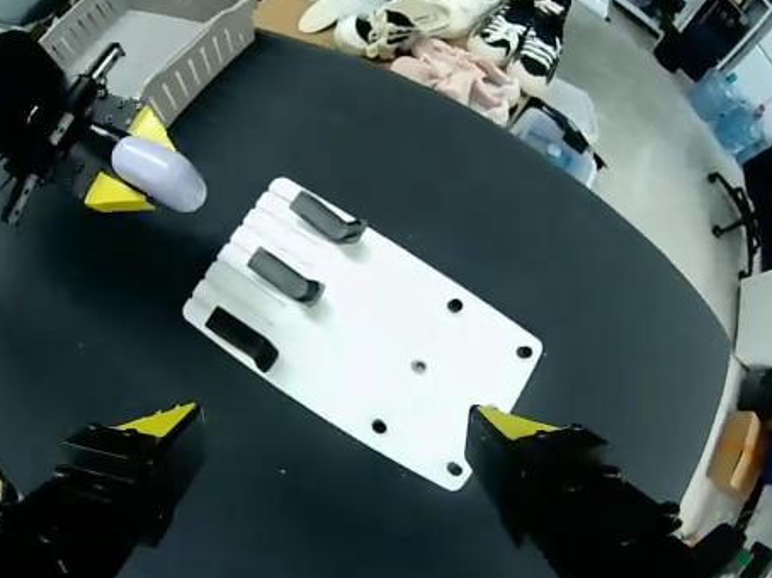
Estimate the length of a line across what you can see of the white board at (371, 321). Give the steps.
Physical size: about 16.0 cm
Endpoints: (313, 411), (414, 256)
Size in the image = sqrt((414 - 313)^2 + (411 - 256)^2) = 185 px
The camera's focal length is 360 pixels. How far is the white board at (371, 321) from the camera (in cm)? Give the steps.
Depth = focal length * physical size / size in the image = 360 * 16.0 / 185 = 31.1 cm
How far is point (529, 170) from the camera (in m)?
0.339
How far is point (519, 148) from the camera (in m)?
0.346
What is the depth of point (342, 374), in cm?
29.2
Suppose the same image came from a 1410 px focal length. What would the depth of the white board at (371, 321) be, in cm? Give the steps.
Depth = focal length * physical size / size in the image = 1410 * 16.0 / 185 = 121.9 cm
